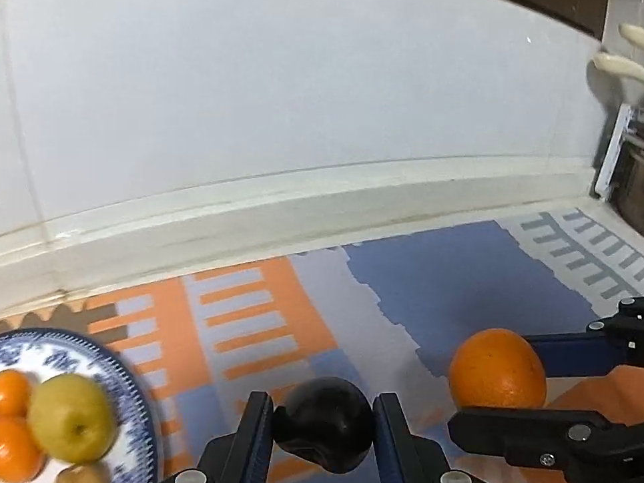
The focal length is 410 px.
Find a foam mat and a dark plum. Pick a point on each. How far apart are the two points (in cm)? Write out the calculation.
Foam mat: at (259, 333), depth ≈ 27.4 cm
Dark plum: at (323, 433), depth ≈ 11.3 cm
Difference across the image ≈ 4.5 cm
Depth difference = 27.4 - 11.3 = 16.1 cm
Total distance = √(difference across the image² + depth difference²) = √(4.5² + 16.1²) = 16.7 cm
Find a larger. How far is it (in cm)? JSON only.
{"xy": [70, 417], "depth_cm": 16.5}
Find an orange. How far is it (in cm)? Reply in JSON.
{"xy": [496, 368], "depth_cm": 14.0}
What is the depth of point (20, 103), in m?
0.20
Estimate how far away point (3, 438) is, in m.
0.15
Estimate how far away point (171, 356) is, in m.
0.25
